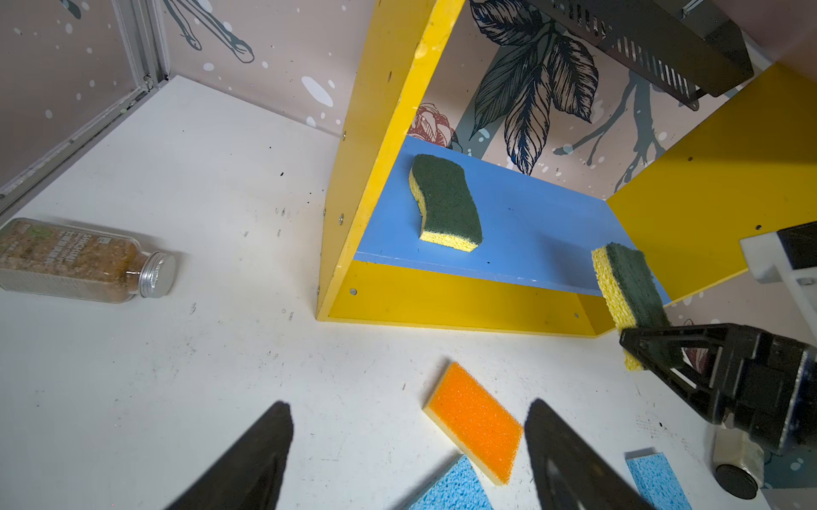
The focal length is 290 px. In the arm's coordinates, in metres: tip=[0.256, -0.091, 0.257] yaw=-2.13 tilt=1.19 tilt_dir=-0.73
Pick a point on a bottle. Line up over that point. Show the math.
Bottle: at (80, 260)
Going straight down, the gripper lands at: (299, 473)
Offset right in the picture ≈ -0.221 m
Offset up in the picture ≈ 0.134 m
Picture right, in the arm's axes = (cos(yaw), sin(yaw)) = (cos(-2.13), sin(-2.13)) = (-0.531, -0.848)
Picture up, in the arm's axes = (-sin(yaw), cos(yaw)) = (0.848, -0.531)
Move = offset right * picture right + offset up * picture up = -0.221 * (-0.531, -0.848) + 0.134 * (0.848, -0.531) = (0.231, 0.116) m
Target = tip + move = (0.256, -0.091) + (0.231, 0.116) = (0.487, 0.025) m
Length of the move = sqrt(0.231^2 + 0.116^2) = 0.258 m
Lined up before moving (within 0.02 m)? 0.258 >= 0.02, so no
